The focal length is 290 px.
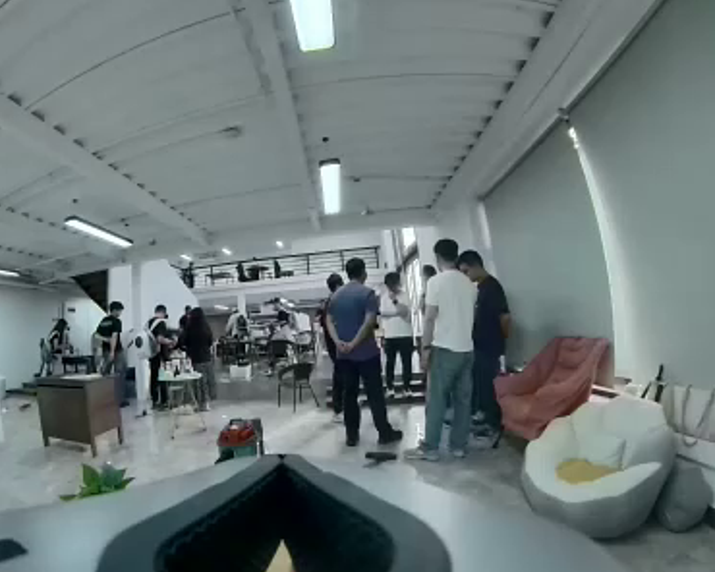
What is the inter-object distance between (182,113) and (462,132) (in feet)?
8.739

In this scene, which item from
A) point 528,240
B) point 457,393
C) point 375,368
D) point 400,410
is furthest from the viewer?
point 400,410

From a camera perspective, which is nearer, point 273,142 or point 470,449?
point 470,449

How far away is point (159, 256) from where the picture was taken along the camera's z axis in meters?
4.347

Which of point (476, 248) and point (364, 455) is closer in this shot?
point (364, 455)

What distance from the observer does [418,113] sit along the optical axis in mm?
2567

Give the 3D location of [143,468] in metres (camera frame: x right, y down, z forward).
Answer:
(-1.693, 1.527, 1.701)

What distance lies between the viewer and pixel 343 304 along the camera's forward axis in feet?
8.534

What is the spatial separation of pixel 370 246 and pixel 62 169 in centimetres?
526.7

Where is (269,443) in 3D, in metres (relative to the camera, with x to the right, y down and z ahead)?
(-0.804, 1.547, 2.511)

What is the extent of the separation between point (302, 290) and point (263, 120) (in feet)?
12.641

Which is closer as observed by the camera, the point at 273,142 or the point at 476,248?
the point at 273,142

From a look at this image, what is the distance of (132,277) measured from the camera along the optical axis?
428.2 centimetres

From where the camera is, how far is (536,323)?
9.386 feet

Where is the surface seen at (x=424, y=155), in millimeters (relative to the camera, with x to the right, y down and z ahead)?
(799, -1484, 3312)

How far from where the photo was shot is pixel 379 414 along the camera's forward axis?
250.6 centimetres

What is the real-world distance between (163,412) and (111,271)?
3107 millimetres

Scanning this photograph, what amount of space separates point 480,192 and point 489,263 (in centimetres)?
88.6

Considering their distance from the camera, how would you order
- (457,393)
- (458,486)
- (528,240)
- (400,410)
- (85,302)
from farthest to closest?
(85,302), (400,410), (528,240), (457,393), (458,486)

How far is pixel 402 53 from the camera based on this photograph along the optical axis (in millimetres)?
1861

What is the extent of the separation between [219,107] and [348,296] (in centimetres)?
193.2

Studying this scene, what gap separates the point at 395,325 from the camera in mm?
4035

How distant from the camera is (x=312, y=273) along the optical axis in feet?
19.238
